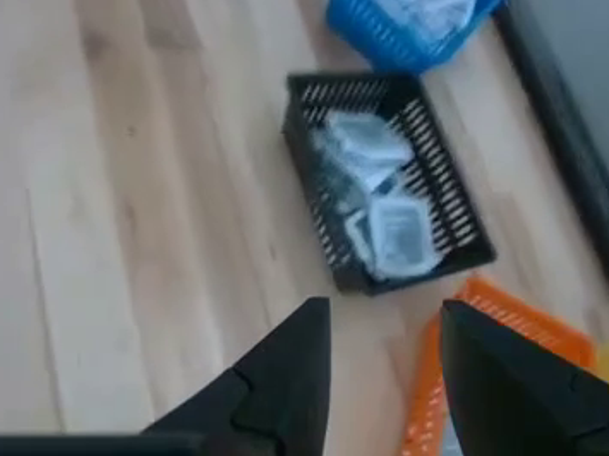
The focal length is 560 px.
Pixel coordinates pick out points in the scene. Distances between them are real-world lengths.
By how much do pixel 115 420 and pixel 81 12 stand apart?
0.264 metres

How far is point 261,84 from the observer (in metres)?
0.415

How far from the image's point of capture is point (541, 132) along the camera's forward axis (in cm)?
52.4

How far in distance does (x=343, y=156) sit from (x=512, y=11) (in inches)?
11.67

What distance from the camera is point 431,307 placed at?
396mm

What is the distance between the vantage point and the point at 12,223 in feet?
1.019

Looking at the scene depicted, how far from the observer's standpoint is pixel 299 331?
89 millimetres

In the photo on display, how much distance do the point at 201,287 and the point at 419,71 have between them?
0.245 m

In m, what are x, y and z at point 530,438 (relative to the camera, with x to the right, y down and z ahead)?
(0.028, 0.026, 0.067)

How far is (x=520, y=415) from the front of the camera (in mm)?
69

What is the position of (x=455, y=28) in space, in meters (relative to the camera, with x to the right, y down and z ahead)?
(0.125, -0.165, 0.453)

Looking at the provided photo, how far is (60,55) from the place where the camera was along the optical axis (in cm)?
36.1

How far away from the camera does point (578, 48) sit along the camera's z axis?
2305 mm

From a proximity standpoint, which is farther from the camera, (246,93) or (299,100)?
(246,93)

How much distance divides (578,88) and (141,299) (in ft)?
7.500

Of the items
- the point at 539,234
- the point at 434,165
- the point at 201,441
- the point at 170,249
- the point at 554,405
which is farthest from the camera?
the point at 539,234

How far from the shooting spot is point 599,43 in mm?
2394

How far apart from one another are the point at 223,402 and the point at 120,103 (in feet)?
1.094

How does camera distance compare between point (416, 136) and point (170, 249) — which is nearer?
point (170, 249)

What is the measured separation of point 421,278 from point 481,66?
0.881 feet

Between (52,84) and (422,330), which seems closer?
(52,84)

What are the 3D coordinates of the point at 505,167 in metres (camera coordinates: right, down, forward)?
(0.179, -0.054, 0.486)

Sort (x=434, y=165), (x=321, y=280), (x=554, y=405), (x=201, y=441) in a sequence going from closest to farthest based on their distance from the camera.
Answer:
(x=201, y=441) < (x=554, y=405) < (x=321, y=280) < (x=434, y=165)
